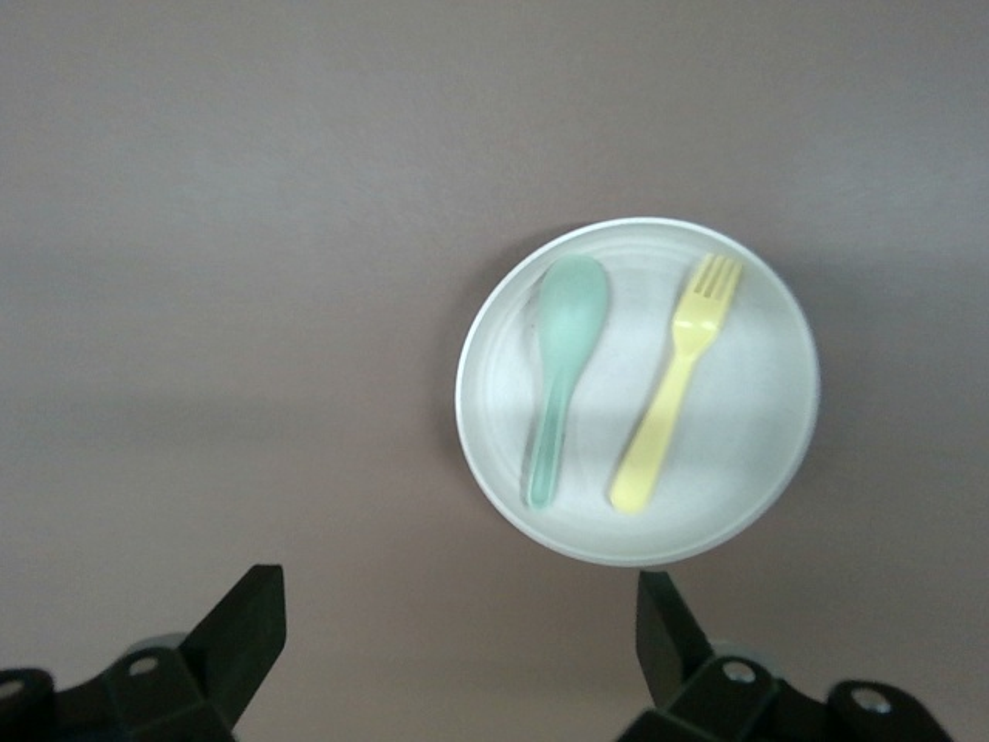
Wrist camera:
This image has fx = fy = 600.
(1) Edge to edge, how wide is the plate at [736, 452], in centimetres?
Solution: 20.3 centimetres
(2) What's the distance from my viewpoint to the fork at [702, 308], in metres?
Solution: 0.336 metres
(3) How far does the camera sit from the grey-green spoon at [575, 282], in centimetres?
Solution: 32.7 centimetres
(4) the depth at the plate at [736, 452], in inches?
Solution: 14.2 inches
